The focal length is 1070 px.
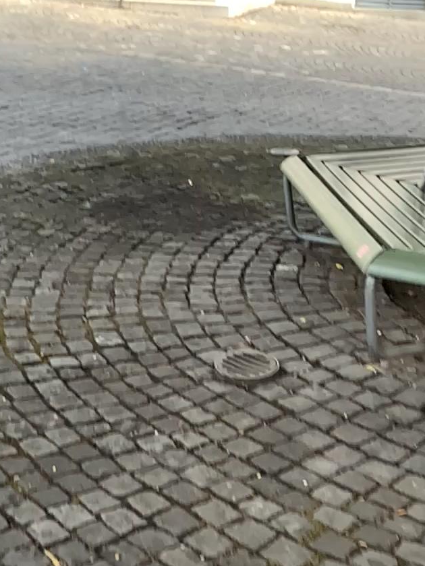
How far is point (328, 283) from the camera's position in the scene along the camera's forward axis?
4117 mm

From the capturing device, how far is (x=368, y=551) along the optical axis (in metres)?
2.41

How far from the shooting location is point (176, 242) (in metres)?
4.58

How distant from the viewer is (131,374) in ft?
10.7

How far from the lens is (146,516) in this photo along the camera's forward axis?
250 cm

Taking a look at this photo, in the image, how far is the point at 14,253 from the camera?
4.30 m

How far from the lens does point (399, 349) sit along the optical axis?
11.6 feet

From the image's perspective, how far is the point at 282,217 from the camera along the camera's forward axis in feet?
16.4
